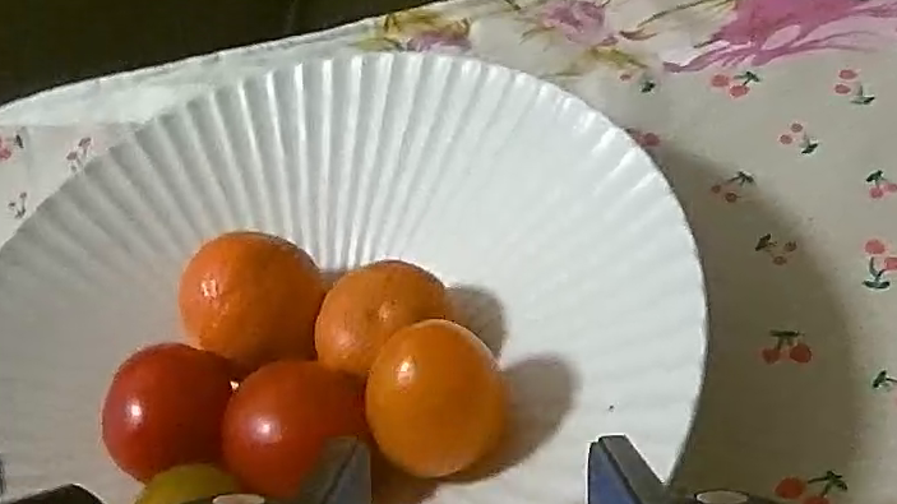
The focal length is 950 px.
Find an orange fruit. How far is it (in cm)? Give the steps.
Pixel: (434, 382)
Endpoints: (407, 327), (461, 471)
Size in the image = √((461 - 407)² + (471 - 327)²) = 154 px
Physical size ≈ 3.5 cm
Distance from the camera = focal length × physical size / size in the image = 950 × 3.5 / 154 = 21.6 cm
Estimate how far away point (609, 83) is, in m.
0.343
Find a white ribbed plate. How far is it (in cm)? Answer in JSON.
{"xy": [463, 169], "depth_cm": 27.7}
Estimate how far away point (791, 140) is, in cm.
30.4
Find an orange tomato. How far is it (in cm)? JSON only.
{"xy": [392, 295], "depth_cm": 23.6}
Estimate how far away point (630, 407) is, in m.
0.204
